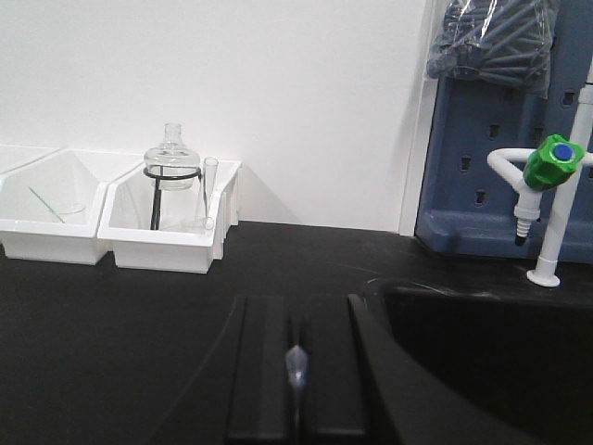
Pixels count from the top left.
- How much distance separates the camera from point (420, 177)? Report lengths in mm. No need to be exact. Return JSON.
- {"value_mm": 799}
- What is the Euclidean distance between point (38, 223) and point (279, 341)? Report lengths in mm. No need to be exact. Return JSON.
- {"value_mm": 640}
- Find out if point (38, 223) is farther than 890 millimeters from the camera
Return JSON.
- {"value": false}
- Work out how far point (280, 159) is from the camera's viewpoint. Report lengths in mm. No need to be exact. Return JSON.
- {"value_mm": 814}
